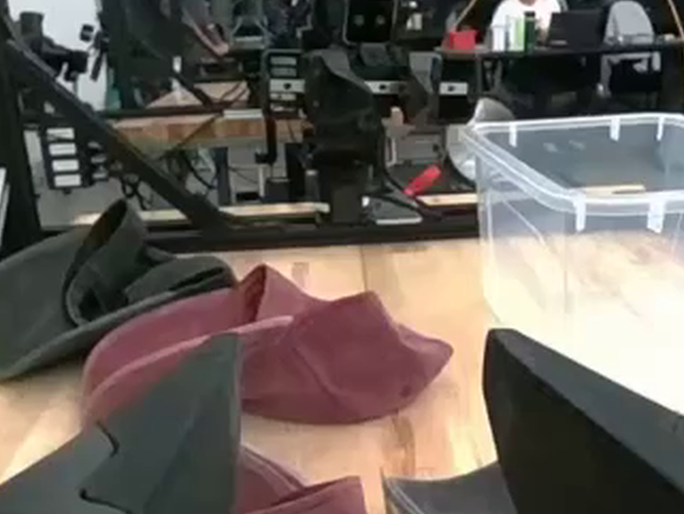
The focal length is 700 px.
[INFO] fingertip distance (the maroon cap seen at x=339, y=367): 33.3 cm
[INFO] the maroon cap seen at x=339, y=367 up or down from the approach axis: down
